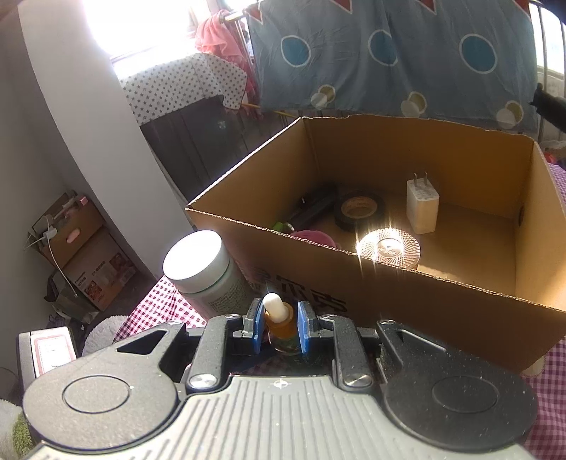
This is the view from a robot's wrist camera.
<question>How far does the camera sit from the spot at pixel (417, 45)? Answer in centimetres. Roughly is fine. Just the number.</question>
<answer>91</answer>
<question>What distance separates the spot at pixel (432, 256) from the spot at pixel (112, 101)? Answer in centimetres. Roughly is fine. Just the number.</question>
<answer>99</answer>
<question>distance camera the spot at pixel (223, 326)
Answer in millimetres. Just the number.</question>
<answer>84</answer>
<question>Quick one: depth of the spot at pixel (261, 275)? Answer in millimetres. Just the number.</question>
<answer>232</answer>
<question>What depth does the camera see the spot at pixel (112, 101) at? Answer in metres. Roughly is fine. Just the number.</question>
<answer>0.68</answer>
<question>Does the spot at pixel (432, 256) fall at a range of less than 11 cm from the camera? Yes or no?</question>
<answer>No.</answer>
